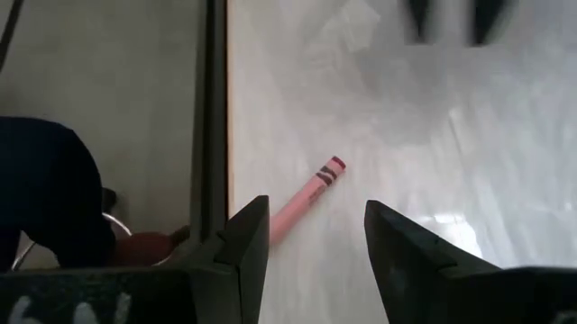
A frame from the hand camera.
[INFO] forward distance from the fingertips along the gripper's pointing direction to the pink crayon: 5 cm.
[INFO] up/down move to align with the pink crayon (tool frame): 3 cm down.
